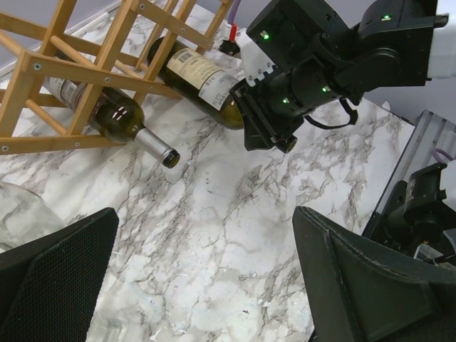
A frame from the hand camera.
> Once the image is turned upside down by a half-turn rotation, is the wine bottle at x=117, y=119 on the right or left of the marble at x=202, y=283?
right
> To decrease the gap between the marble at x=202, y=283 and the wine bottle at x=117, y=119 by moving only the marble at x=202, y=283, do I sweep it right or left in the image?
left
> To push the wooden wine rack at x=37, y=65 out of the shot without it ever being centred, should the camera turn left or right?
right
